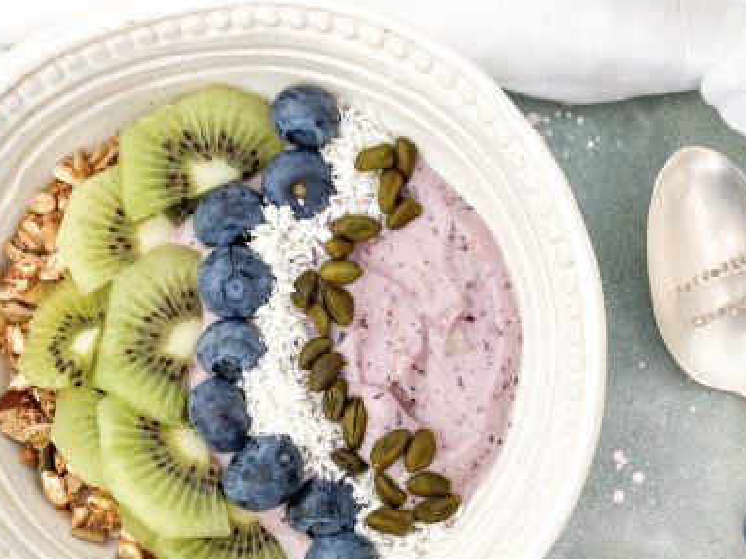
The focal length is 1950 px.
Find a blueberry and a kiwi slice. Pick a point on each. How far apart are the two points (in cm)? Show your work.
Blueberry: pixel (263, 474), depth ~ 44.6 cm
Kiwi slice: pixel (152, 332), depth ~ 45.7 cm
Difference across the image ~ 4.2 cm
Depth difference = 45.7 - 44.6 = 1.1 cm
Distance = sqrt(difference across the image**2 + depth difference**2) = sqrt(4.2**2 + 1.1**2) = 4.3 cm
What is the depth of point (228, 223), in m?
0.45
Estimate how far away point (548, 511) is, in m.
0.45
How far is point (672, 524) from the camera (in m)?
0.50
